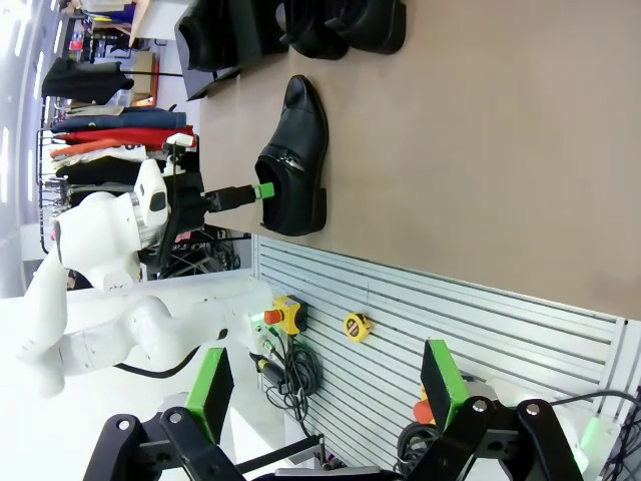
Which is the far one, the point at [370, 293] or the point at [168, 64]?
It's the point at [168, 64].
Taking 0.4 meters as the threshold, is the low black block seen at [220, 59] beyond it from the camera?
Yes.
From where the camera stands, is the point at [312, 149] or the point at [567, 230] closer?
The point at [567, 230] is closest.
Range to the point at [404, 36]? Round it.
Maybe 0.42 meters.
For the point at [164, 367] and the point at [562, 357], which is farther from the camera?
The point at [164, 367], it's more distant.
